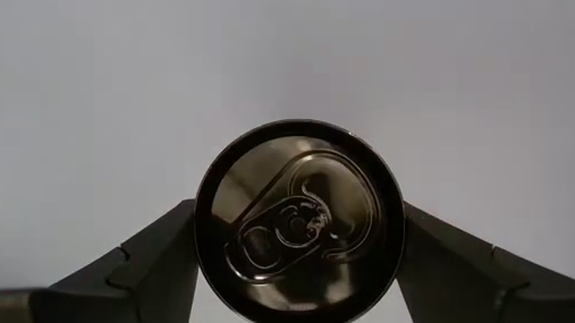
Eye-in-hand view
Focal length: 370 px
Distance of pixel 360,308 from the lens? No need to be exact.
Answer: 0.10 m
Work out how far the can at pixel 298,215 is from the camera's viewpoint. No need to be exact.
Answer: 0.10 m
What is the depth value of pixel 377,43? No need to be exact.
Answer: 0.25 m
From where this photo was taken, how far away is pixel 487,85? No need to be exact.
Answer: 0.25 m
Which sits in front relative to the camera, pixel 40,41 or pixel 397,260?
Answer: pixel 397,260
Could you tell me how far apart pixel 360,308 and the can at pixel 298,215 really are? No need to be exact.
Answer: 0.03 m
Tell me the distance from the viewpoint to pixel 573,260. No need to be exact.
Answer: 0.27 m
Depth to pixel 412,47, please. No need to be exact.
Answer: 0.25 m
